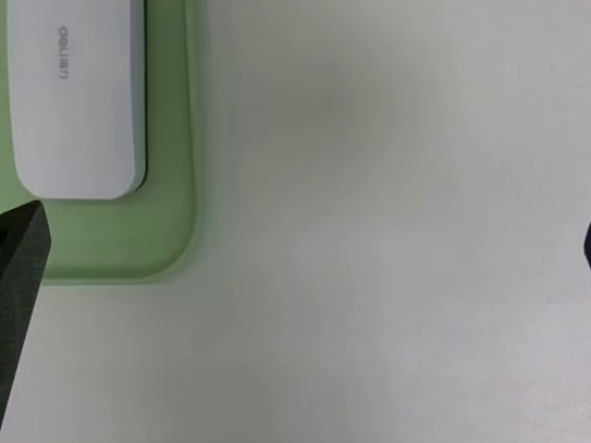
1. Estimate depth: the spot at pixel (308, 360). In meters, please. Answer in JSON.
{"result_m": 0.336}
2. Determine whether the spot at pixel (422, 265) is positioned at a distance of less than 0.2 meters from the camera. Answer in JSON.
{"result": false}
